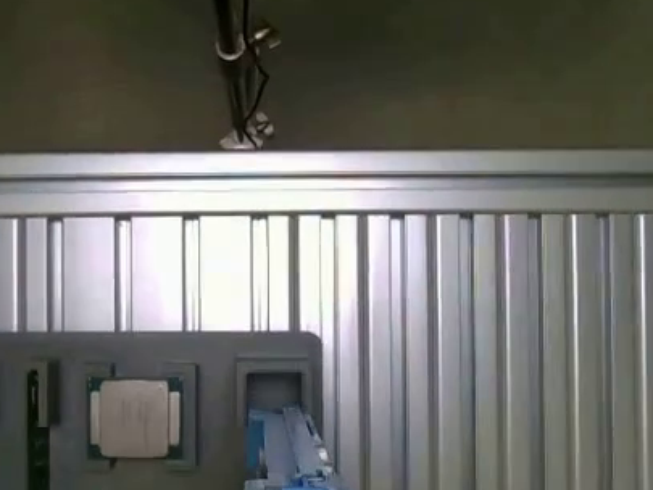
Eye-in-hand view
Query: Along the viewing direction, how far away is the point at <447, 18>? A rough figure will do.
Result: 1.25 meters.
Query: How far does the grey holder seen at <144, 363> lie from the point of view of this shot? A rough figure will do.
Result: 0.34 meters.
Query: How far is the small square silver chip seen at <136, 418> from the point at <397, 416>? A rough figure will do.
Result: 0.15 meters.
